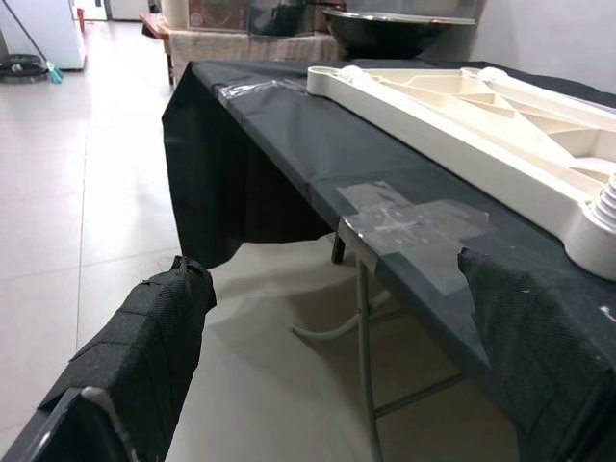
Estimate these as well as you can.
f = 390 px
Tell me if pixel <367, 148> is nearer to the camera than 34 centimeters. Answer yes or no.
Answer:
No.
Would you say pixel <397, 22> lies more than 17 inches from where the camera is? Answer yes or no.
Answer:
Yes.
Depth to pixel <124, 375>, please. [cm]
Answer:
The camera is 6.3 centimeters from pixel <124, 375>.
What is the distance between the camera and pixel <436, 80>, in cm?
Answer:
70.1 centimeters or so.
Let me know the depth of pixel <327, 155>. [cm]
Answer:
It's roughly 43.7 centimeters from the lens.
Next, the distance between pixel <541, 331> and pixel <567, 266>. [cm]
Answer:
roughly 26.7 centimeters
